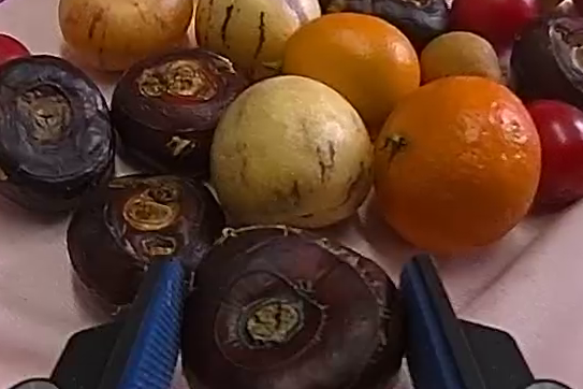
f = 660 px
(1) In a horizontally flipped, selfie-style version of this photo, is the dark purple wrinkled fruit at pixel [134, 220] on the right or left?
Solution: Right.
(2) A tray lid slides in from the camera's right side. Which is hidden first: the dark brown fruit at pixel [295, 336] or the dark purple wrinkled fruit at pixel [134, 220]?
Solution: The dark brown fruit.
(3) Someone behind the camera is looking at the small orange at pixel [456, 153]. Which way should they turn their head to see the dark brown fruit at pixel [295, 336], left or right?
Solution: Left.
